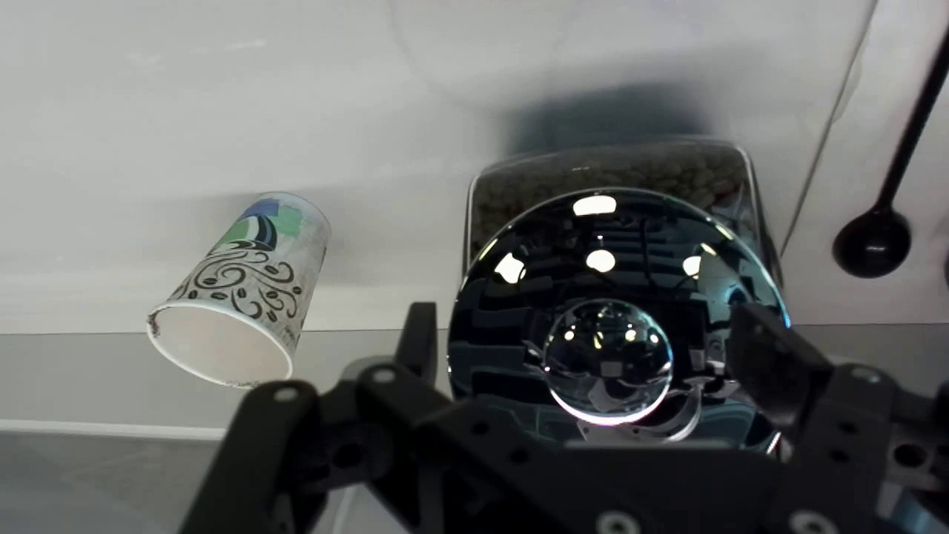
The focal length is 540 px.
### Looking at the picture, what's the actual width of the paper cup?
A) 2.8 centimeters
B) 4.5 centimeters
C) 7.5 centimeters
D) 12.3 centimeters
C) 7.5 centimeters

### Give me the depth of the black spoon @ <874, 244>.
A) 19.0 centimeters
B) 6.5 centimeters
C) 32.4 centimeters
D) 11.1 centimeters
C) 32.4 centimeters

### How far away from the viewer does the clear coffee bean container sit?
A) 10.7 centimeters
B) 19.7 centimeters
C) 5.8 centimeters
B) 19.7 centimeters

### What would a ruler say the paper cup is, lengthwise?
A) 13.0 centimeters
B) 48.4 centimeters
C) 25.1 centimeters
A) 13.0 centimeters

